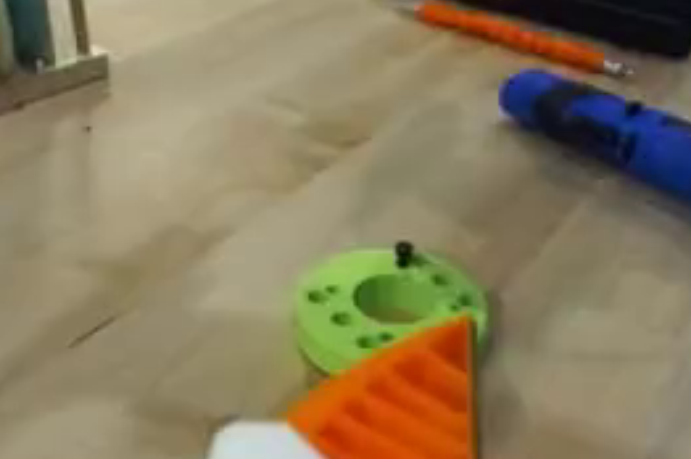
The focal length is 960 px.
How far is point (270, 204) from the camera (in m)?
0.525
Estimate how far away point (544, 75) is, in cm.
62.6
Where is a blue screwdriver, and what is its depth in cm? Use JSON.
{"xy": [684, 159], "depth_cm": 56.2}
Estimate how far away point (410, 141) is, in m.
0.607
